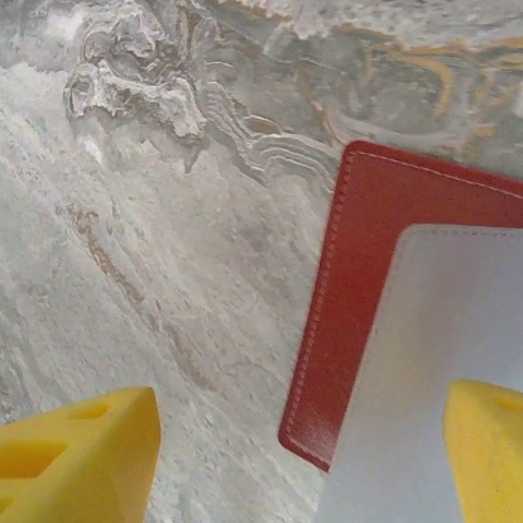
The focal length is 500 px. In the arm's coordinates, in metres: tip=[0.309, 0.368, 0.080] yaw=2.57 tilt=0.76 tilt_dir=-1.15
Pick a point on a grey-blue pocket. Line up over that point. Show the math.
Grey-blue pocket: pixel (497, 321)
Spot straight below the gripper: (426, 336)
Error right in the picture ≈ 0.018 m
Error up in the picture ≈ 0.007 m
Picture right, in the arm's axes = (cos(yaw), sin(yaw)) = (cos(2.57), sin(2.57)) = (-0.841, 0.541)
Picture up, in the arm's axes = (-sin(yaw), cos(yaw)) = (-0.541, -0.841)
Move = error right · picture right + error up · picture up = 0.018 · (-0.841, 0.541) + 0.007 · (-0.541, -0.841) = (-0.019, 0.004) m
New position = tip + move = (0.309, 0.368) + (-0.019, 0.004) = (0.290, 0.372) m
Length of the move = √((-0.019)² + 0.004²) = 0.019 m
Lined up before the move (within 0.02 m)? 0.019 < 0.02, so yes
